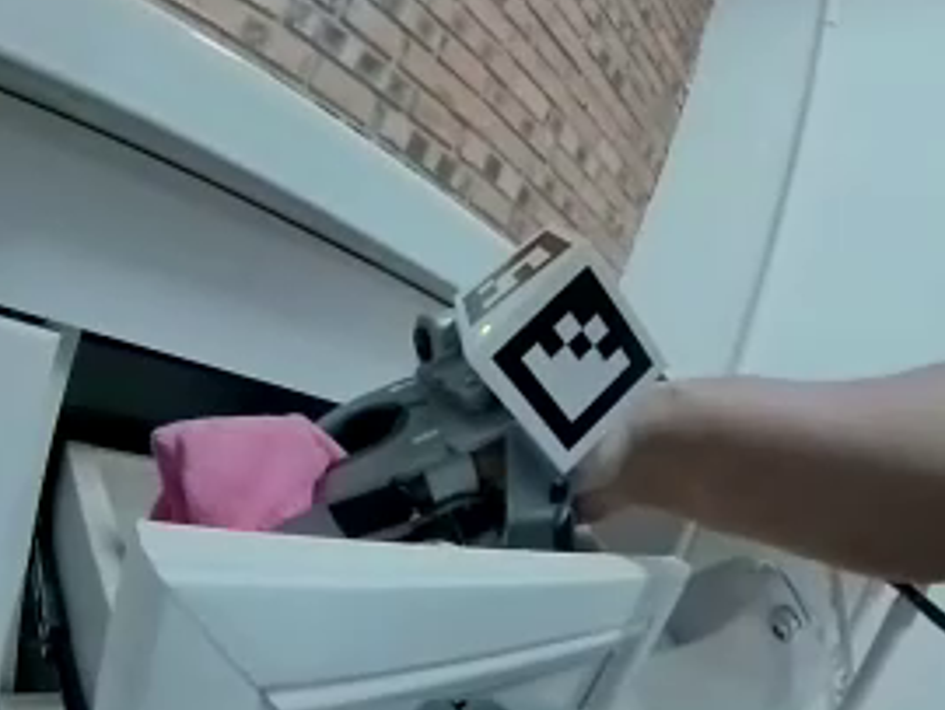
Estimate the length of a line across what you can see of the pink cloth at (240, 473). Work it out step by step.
True span ≈ 6.2 cm
Edges: (162, 473), (323, 473)
Span in the image = 323 - 162 = 161 px
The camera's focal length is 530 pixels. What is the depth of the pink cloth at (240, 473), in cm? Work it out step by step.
Distance from the camera = focal length × true span / span in the image = 530 × 6.2 / 161 = 20.4 cm
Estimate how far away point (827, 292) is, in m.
1.003
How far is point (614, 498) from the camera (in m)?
0.248
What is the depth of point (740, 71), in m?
1.181
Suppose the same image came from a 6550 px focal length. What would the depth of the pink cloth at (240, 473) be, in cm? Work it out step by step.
Distance from the camera = focal length × true span / span in the image = 6550 × 6.2 / 161 = 252.2 cm
